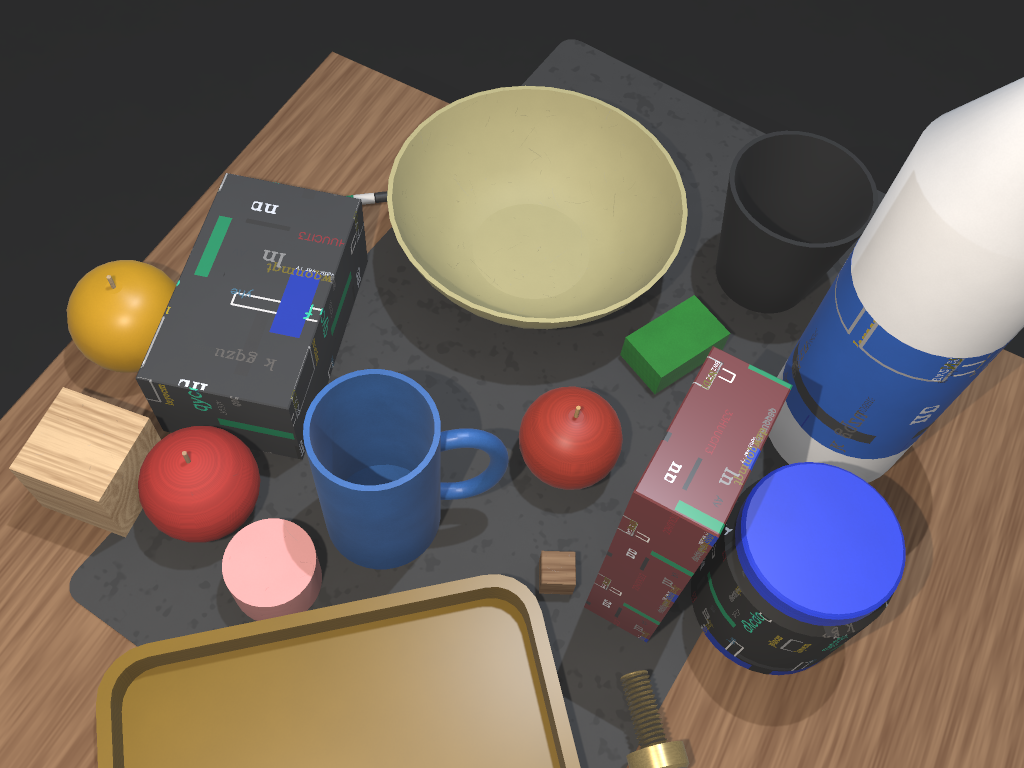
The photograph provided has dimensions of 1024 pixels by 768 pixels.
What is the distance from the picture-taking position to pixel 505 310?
652 millimetres

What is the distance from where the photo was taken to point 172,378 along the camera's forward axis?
551mm

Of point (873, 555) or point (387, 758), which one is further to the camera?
point (387, 758)

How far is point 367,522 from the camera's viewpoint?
0.511 meters

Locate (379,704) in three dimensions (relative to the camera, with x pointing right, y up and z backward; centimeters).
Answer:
(-7.0, -17.0, -53.5)

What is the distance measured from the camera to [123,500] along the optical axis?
556 mm

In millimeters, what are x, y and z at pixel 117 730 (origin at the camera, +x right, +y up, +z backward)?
(-200, -176, -512)

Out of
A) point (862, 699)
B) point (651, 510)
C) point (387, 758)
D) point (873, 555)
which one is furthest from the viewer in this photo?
point (862, 699)

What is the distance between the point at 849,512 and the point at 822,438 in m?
0.092

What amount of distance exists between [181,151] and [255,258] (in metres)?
1.010

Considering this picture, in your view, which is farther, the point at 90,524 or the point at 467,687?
the point at 90,524

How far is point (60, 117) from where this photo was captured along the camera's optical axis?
1.520 metres

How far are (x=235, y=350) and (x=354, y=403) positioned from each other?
8.4cm

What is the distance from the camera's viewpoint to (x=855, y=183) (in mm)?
631

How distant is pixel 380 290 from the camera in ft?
2.187

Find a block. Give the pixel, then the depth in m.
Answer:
(87, 461), 0.538 m

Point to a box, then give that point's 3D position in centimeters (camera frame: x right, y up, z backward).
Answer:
(686, 492), at (7.4, -4.6, -42.6)

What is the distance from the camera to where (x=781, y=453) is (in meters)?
0.624

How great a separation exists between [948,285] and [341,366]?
1.174 ft
